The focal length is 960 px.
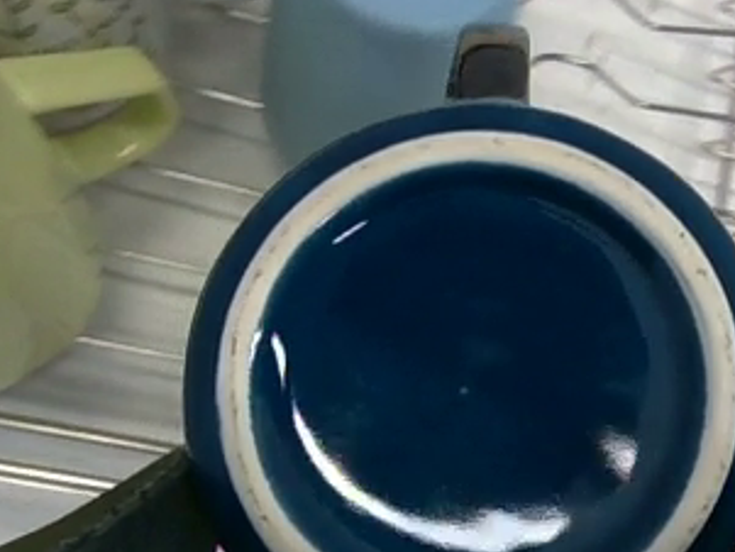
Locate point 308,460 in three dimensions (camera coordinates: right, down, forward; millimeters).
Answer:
(-8, 25, 132)

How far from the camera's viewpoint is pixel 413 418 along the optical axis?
13.1 centimetres

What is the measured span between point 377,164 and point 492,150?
0.02 metres

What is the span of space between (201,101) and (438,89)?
0.435ft

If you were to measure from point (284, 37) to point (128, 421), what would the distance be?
0.15 metres

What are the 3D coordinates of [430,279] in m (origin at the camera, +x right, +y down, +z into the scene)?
(0.009, 0.001, 0.133)

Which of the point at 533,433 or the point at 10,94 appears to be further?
the point at 10,94

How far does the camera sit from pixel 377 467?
0.13 m

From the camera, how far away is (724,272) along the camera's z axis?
0.420ft

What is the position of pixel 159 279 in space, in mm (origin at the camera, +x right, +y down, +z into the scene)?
(-70, 2, 344)

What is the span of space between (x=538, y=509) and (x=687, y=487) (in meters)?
0.02

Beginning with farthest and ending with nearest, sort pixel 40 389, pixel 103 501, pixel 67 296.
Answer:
pixel 40 389 > pixel 67 296 > pixel 103 501

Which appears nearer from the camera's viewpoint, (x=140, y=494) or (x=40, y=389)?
(x=140, y=494)

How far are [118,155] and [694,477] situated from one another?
0.750 feet

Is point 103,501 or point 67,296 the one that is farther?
point 67,296

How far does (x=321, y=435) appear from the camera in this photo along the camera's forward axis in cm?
13.2

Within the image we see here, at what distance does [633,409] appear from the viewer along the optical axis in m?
0.13

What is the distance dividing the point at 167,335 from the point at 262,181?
64mm

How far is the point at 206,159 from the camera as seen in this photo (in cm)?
35.4

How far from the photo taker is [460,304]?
13.3 centimetres

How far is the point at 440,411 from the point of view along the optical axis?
0.429 ft

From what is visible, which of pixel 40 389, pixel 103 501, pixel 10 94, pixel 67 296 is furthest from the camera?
pixel 40 389

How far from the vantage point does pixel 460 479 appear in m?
0.13
